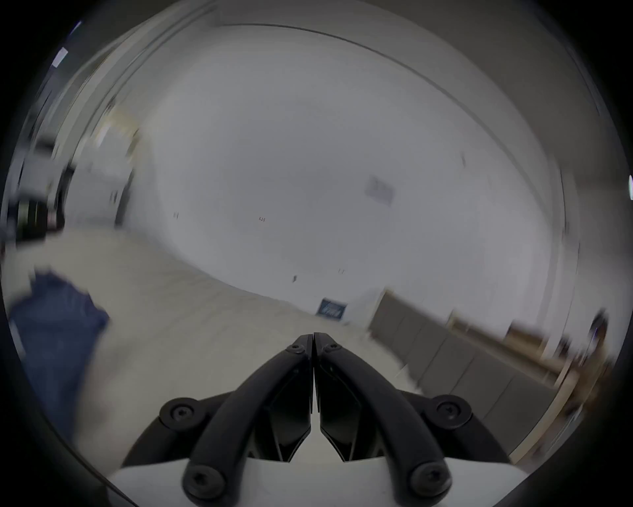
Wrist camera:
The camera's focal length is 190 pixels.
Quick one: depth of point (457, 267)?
129 cm
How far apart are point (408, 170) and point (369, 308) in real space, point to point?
105 cm
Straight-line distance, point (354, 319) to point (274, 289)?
58 cm
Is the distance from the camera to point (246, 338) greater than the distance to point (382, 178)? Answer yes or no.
no
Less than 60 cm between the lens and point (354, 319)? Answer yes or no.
no
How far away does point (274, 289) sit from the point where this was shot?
119 cm
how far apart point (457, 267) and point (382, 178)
97 cm
